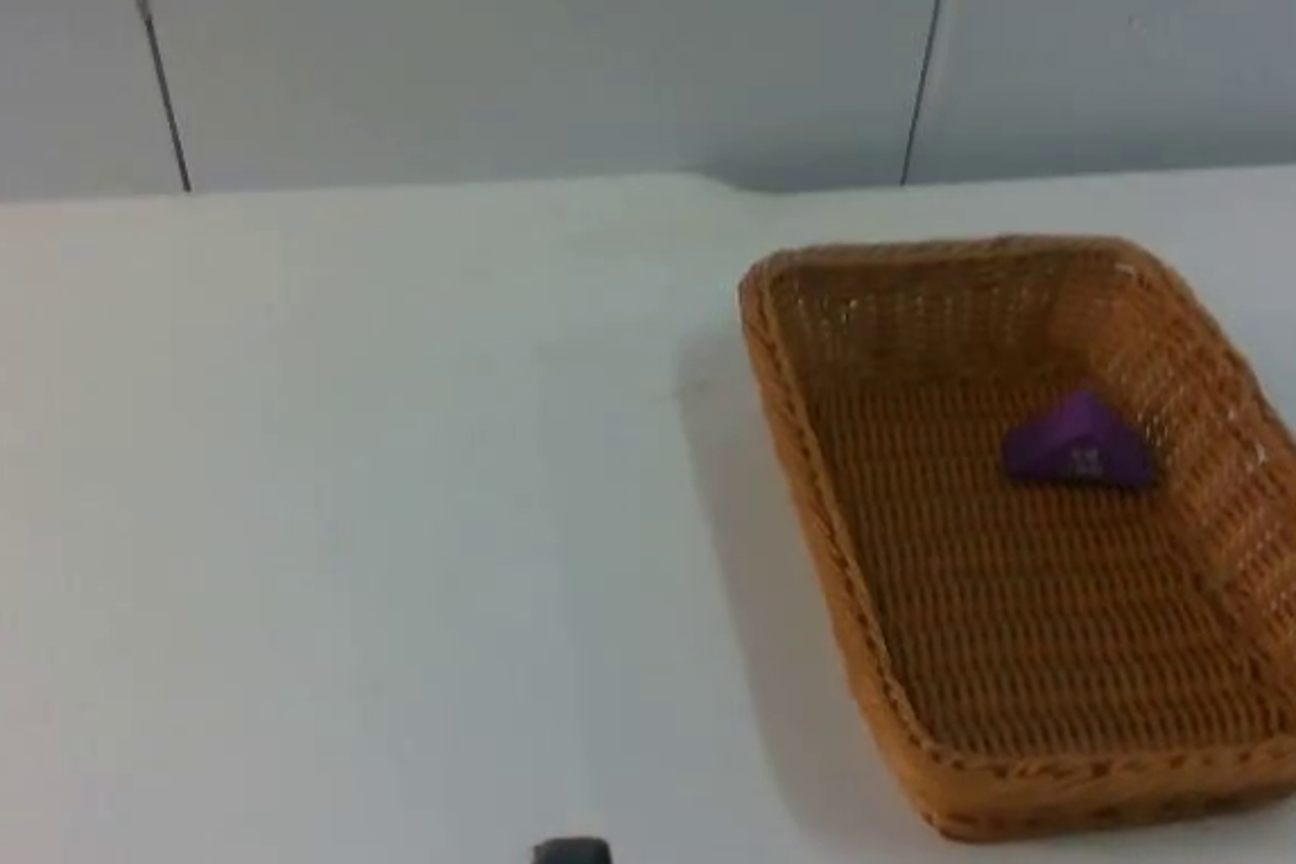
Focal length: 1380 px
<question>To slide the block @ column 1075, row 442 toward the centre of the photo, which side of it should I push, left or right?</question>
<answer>right</answer>
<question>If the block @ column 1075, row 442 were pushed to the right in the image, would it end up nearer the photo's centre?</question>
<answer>no</answer>
